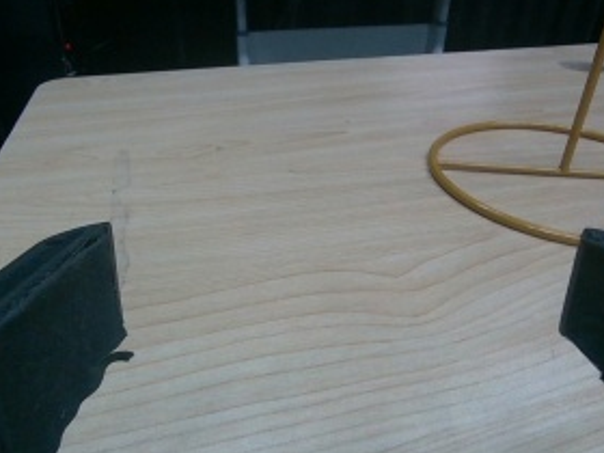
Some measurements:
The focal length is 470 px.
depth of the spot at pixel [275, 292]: 199 mm
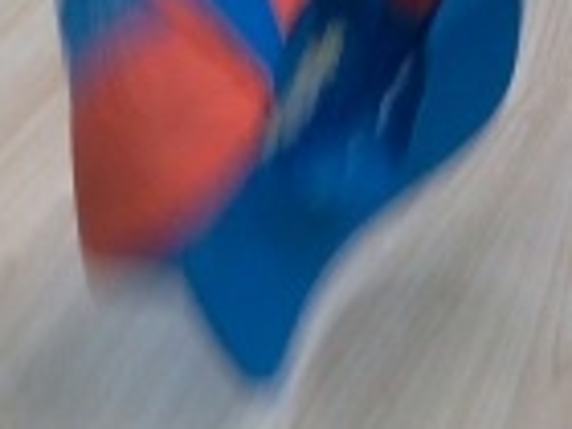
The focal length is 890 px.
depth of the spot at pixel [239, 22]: 183 mm
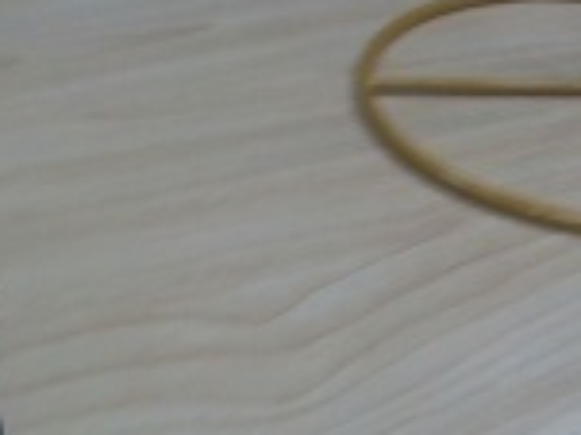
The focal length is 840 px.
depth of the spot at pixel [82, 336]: 197 mm
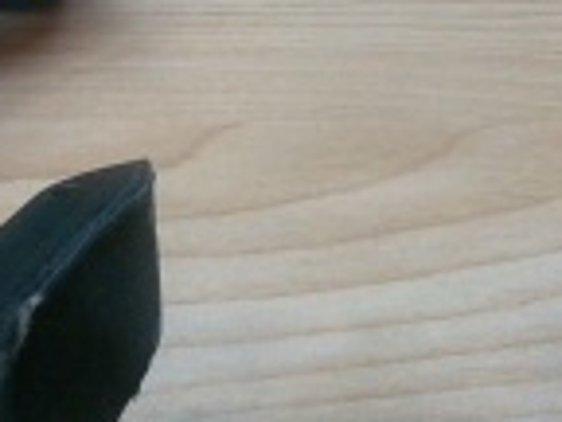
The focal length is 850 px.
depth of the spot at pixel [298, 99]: 189 mm
